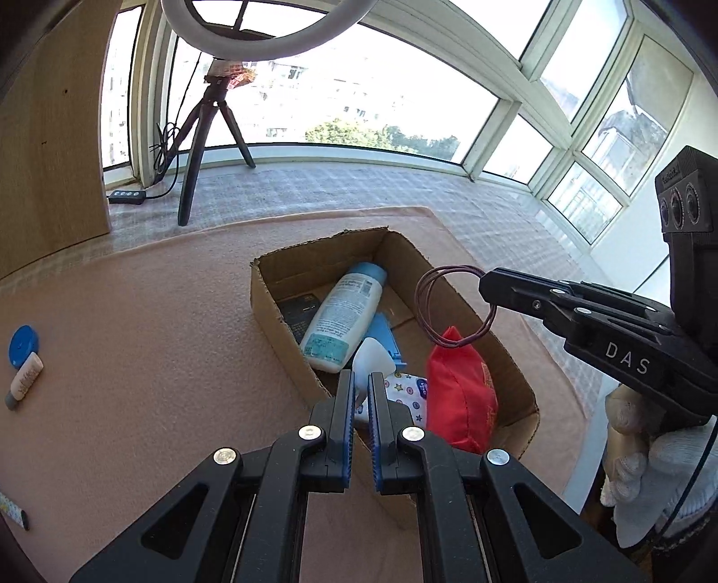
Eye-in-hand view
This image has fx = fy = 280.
Checking the spot at pixel <278, 320> against the spot at pixel <328, 160>, the one with less depth is the spot at pixel <278, 320>.
The scene depth at the spot at pixel <245, 220> is 33.1 centimeters.
Along the camera's viewing axis, the spot at pixel <439, 145> is 68.8 centimeters out.
In this photo, of the spot at pixel <145, 369> and the spot at pixel <394, 123>, the one closer to the camera is the spot at pixel <145, 369>.
The spot at pixel <288, 282> has a depth from the camera of 26.1 centimeters.
